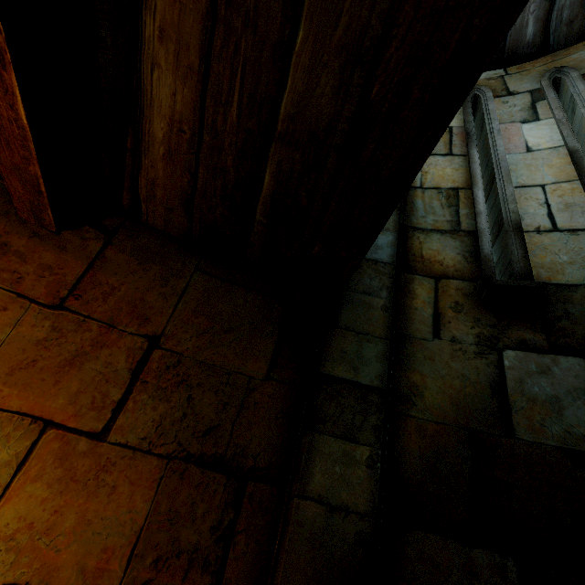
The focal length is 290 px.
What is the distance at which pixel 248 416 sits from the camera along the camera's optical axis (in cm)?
197

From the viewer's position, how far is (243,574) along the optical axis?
1583mm

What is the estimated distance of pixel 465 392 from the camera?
6.82 feet

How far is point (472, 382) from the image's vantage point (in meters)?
2.11

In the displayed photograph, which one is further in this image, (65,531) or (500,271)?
(500,271)

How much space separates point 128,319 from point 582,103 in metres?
5.22

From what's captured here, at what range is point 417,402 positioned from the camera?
6.82 feet

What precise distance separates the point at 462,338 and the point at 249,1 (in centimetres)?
240

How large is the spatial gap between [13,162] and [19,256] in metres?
0.66

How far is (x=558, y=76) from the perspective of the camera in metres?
3.82

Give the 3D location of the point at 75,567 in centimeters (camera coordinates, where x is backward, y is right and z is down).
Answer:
(-146, -109, 137)

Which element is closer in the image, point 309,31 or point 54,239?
point 309,31

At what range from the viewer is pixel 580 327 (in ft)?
7.04

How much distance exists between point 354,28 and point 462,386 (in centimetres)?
218

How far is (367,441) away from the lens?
1843mm

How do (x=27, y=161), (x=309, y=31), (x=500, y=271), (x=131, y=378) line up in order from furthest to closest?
(x=500, y=271) > (x=131, y=378) > (x=27, y=161) > (x=309, y=31)

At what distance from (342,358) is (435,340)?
805mm

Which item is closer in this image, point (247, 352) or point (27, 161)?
point (27, 161)

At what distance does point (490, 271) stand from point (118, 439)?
3.05 metres

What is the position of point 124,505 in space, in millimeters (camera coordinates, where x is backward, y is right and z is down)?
(-1617, -927, 1175)

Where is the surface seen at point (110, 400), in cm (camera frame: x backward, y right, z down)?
(-180, -112, 67)

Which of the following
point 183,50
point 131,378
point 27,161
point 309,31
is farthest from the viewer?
point 131,378

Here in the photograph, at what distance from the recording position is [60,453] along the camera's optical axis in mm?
1619
